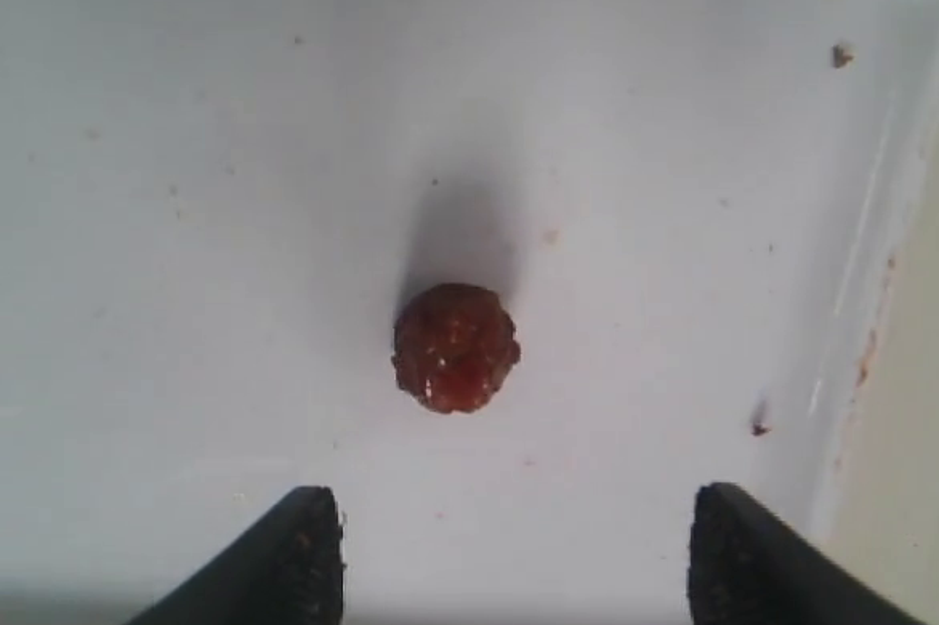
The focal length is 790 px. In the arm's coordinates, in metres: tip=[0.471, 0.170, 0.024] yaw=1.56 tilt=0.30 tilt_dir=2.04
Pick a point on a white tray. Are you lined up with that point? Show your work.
White tray: at (244, 153)
Where the gripper would land: (458, 443)
Offset right in the picture: about -0.039 m
Offset up in the picture: about 0.057 m
Picture right, in the arm's axes = (cos(yaw), sin(yaw)) = (cos(1.56), sin(1.56)) = (0.011, 1.000)
Picture up, in the arm's axes = (-sin(yaw), cos(yaw)) = (-1.000, 0.011)
Move = offset right * picture right + offset up * picture up = -0.039 * (0.011, 1.000) + 0.057 * (-1.000, 0.011) = (-0.057, -0.038) m
New position = tip + move = (0.471, 0.170) + (-0.057, -0.038) = (0.414, 0.132) m
Distance to move = sqrt((-0.057)^2 + (-0.038)^2) = 0.069 m
Lined up (within 0.02 m)? 0.069 >= 0.02, so no
